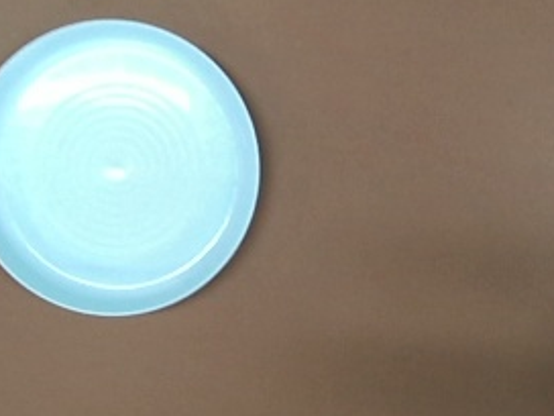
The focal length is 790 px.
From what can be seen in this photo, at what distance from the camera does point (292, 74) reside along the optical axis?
51.0 centimetres

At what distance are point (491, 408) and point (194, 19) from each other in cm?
32.3

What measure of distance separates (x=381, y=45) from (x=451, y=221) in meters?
0.12

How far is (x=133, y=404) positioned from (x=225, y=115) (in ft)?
0.66

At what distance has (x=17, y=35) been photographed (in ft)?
1.67

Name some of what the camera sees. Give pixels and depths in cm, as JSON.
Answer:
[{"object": "blue plate", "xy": [113, 168], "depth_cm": 50.8}]

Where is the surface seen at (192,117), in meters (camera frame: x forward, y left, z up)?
(0.505, 0.054, 0.058)

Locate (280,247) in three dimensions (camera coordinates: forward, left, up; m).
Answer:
(0.518, -0.002, -0.026)

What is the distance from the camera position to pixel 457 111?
1.677 ft

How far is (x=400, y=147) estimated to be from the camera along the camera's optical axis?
0.51m

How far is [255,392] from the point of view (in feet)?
1.72

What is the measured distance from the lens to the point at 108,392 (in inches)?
20.66

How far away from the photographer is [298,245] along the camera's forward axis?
51.8 centimetres

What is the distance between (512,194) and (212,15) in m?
0.23

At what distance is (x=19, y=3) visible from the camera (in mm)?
507
